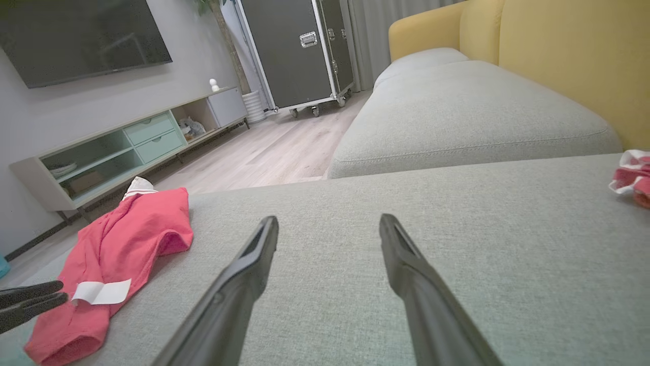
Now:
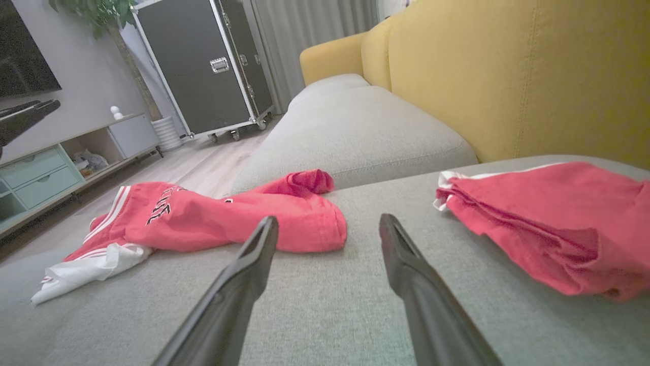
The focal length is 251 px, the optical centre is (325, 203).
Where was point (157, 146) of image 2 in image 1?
[245, 118]
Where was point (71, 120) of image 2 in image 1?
[178, 90]
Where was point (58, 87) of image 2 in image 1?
[169, 60]
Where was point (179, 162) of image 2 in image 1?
[263, 134]
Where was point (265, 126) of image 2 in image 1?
[345, 103]
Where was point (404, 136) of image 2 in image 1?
[534, 114]
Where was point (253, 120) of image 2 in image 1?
[334, 96]
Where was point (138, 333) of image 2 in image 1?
[299, 267]
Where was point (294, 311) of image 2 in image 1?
[459, 271]
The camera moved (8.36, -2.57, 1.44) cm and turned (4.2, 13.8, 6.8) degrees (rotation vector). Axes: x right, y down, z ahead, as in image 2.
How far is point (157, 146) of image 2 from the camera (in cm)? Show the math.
Match in image 1: (245, 118)
Lens distortion: small
Without the rotation = (245, 118) rotated by (-4.2, -13.8, -6.8) degrees = (164, 144)
Shift in x = 164 - 157 = 7 px, too small to triangulate
Depth by eye ≈ 266.1 cm
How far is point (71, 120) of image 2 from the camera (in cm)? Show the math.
Match in image 1: (178, 90)
Lens distortion: too large to triangulate
Depth by eye ≈ 211.2 cm
